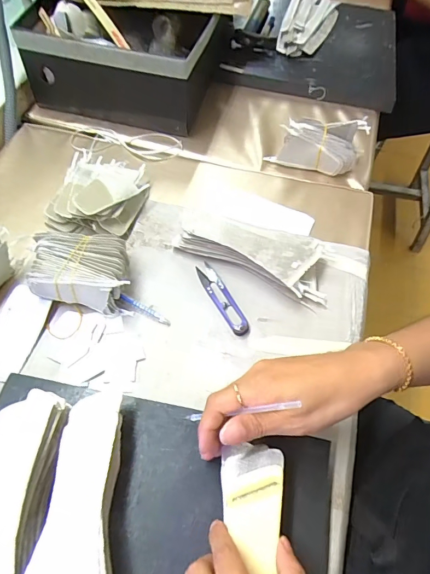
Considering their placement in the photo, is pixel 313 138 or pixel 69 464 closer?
pixel 69 464

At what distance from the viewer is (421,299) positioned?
1.368 metres

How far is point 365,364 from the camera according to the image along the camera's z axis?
0.972 ft

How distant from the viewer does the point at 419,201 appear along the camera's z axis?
54.86 inches

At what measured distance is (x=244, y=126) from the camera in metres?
0.620

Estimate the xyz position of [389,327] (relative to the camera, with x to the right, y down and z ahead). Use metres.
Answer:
(0.580, 0.135, 1.307)

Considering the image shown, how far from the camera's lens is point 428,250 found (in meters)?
1.417

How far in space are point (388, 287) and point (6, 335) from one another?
1.279 meters

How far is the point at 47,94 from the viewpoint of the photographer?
0.589 metres

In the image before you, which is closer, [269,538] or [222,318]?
[269,538]

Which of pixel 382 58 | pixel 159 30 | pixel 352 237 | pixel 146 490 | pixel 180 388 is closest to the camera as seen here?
pixel 146 490

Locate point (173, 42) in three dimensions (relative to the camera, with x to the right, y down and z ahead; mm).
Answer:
(-65, -387, 627)

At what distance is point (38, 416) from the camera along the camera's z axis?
12.50 inches

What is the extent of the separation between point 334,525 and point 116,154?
1.688 ft

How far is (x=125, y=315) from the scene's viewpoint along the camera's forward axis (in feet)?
1.415

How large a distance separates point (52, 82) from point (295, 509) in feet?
2.022

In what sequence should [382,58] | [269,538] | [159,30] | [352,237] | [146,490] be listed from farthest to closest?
[382,58]
[159,30]
[352,237]
[146,490]
[269,538]

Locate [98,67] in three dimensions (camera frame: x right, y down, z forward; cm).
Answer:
(-15.7, -29.5, 53.3)

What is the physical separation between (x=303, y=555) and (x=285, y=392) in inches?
5.92

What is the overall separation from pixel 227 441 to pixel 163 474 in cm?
9.0

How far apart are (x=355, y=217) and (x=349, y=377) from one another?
0.300 metres

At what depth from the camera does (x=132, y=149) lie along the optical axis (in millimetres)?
569

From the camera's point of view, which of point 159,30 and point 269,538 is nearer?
point 269,538
